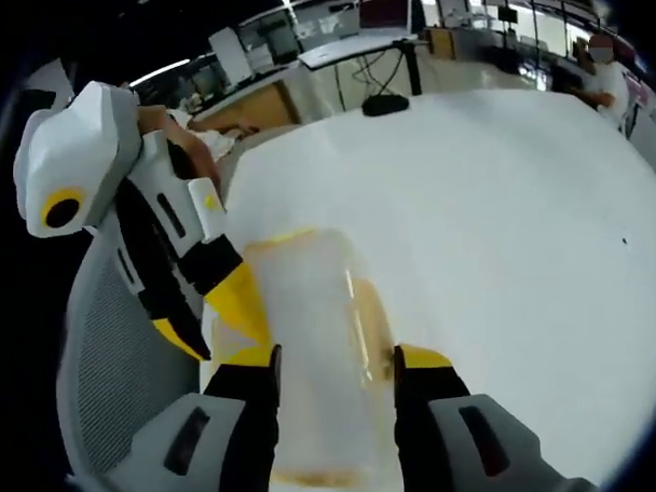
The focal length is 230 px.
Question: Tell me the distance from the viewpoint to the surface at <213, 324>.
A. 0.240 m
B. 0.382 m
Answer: A

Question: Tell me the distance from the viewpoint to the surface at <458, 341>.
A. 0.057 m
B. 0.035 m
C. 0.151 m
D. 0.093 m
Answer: C

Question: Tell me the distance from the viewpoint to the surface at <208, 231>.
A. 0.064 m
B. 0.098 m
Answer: B

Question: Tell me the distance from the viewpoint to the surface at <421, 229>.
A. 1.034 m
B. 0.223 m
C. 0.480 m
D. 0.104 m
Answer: B

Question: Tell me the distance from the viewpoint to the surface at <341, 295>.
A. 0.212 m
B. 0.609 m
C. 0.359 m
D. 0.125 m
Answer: A

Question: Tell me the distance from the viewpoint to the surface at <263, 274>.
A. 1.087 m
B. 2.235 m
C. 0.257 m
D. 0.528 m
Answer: C

